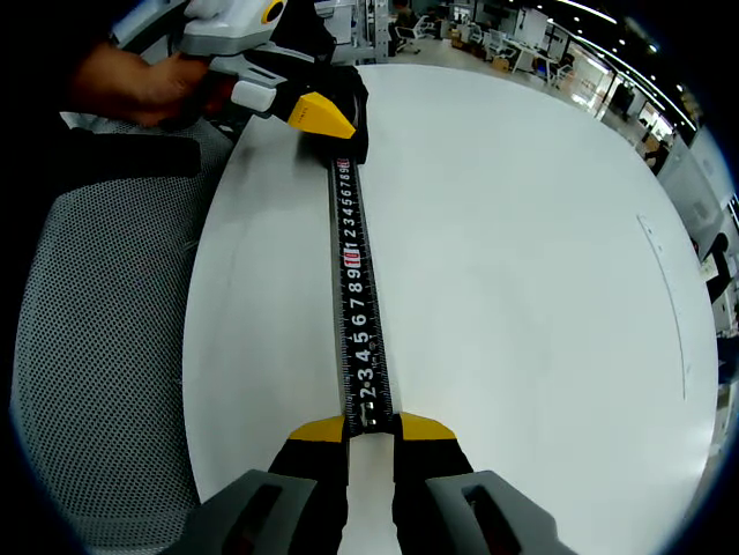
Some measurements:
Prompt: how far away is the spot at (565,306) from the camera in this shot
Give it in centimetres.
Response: 14.7

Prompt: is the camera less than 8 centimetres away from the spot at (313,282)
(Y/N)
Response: N

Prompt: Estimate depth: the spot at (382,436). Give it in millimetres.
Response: 121

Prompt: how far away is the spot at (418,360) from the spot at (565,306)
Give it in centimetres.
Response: 12.7

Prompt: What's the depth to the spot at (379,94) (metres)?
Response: 0.252

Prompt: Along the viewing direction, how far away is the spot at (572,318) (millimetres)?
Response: 144

